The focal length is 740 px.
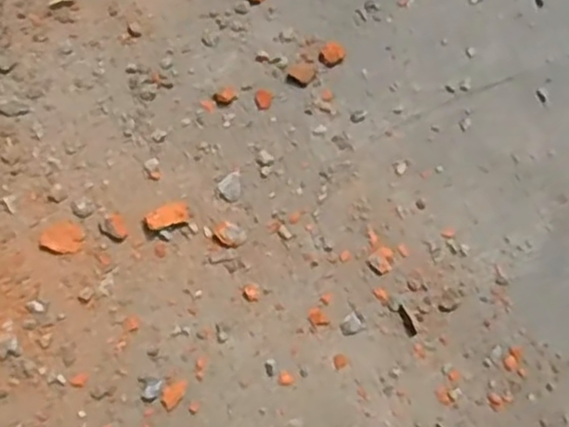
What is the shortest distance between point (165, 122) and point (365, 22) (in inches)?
8.42

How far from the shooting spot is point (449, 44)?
71.4cm

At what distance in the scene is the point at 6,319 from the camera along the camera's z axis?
0.55 m

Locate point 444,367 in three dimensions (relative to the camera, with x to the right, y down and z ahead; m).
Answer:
(0.115, 0.116, 0.580)

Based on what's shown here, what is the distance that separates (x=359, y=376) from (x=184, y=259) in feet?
0.53

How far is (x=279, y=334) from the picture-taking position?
572 millimetres

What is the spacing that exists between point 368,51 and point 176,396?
0.36 metres

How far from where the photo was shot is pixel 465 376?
1.900 ft

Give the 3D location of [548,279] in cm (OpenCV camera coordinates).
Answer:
(20.3, 5.3, 62.6)

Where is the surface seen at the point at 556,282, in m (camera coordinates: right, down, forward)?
(0.209, 0.055, 0.627)

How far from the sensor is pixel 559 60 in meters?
0.72

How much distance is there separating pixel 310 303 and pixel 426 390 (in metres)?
0.10

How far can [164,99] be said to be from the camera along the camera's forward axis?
2.138 ft

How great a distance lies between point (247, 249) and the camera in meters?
0.60

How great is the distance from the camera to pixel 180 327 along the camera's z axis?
0.57m

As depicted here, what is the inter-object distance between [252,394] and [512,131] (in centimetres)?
32.7

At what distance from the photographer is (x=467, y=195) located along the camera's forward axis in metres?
0.65
